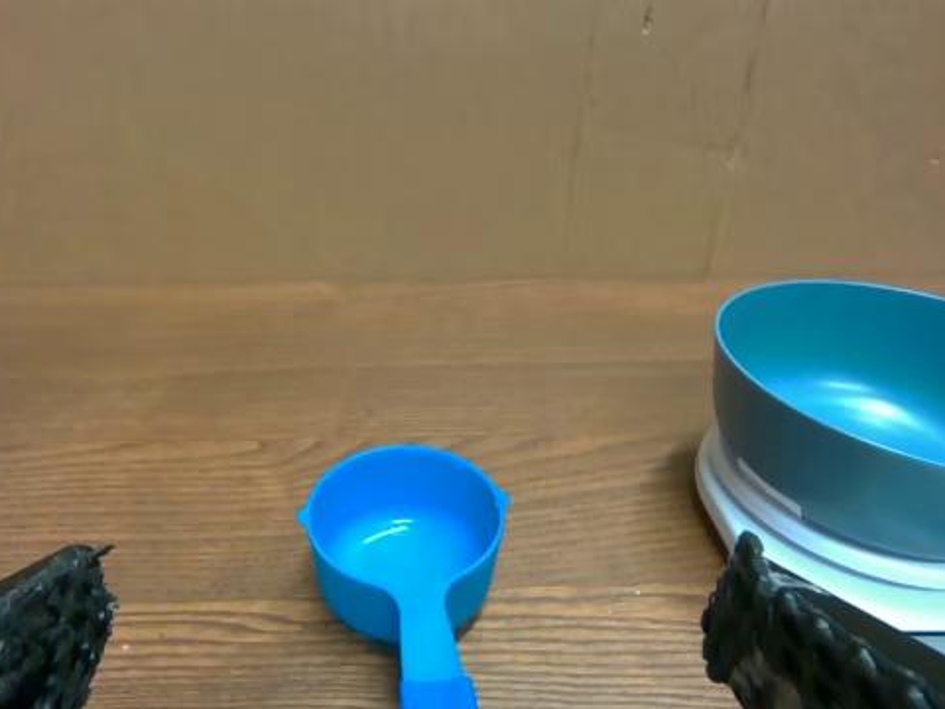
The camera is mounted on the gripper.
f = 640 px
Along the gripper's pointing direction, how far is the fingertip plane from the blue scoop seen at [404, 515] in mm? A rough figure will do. About 190 millimeters
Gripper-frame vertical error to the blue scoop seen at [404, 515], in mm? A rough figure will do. Down: 147 millimeters
